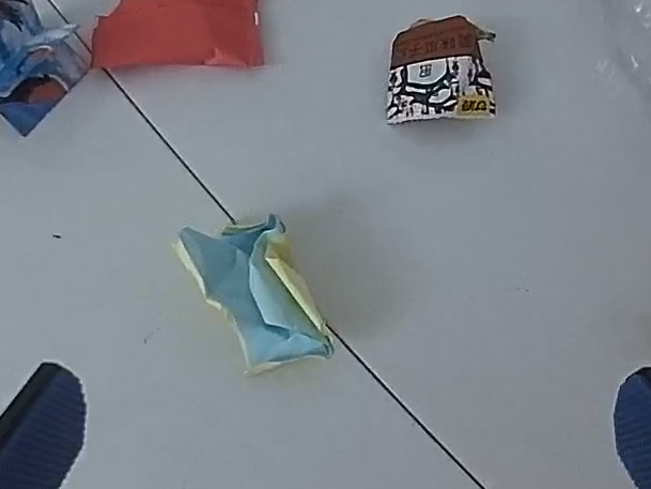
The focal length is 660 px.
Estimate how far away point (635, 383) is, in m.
0.104
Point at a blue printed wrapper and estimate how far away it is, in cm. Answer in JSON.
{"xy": [14, 59], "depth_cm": 27.5}
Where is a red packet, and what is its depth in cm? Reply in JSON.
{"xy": [185, 27], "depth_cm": 30.5}
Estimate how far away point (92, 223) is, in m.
0.264
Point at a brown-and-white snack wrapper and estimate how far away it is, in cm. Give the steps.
Location: (442, 70)
Edges: (388, 71), (486, 66)
Span in pixels = √((486 − 388)² + (71 − 66)²) = 98 px
Real span ≈ 4.7 cm
Distance = focal length × real span / span in pixels = 660 × 4.7 / 98 = 31.7 cm
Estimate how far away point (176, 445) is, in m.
0.225
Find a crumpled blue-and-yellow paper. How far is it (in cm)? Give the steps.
Location: (260, 295)
Edges: (225, 226), (286, 364)
Span in pixels = √((286 − 225)² + (364 − 226)²) = 151 px
Real span ≈ 5.7 cm
Distance = focal length × real span / span in pixels = 660 × 5.7 / 151 = 24.9 cm
